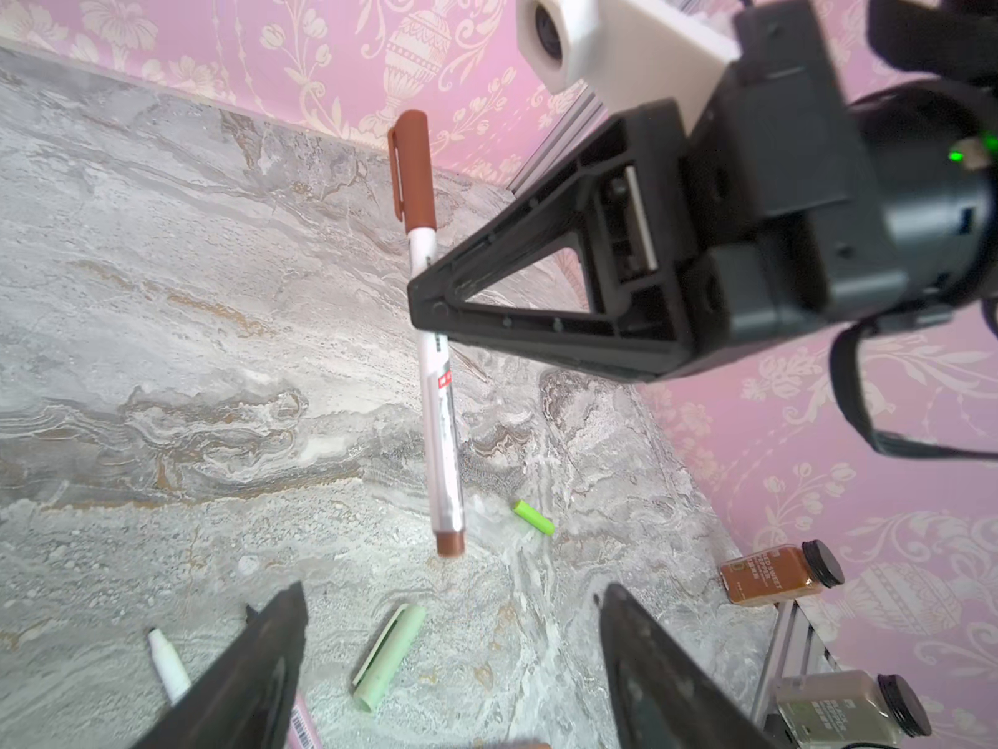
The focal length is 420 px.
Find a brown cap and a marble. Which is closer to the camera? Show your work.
Brown cap: pixel (410, 133), depth ≈ 14.8 cm
Marble: pixel (140, 399), depth ≈ 24.4 cm
Compare the depths: 14.8 < 24.4
Closer to the camera: brown cap
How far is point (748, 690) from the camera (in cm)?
42.7
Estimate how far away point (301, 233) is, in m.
0.392
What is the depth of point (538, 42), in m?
0.163
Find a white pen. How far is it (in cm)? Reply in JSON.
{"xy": [173, 675], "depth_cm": 18.9}
